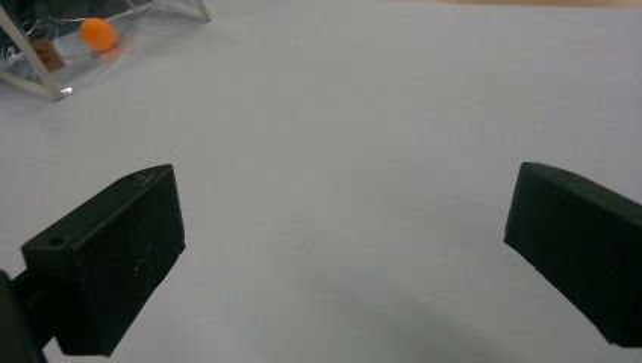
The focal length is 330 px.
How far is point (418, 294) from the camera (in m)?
0.14
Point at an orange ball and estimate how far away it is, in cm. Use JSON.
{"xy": [99, 35], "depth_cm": 42.8}
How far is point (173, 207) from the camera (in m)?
0.08
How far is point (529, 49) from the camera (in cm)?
26.4
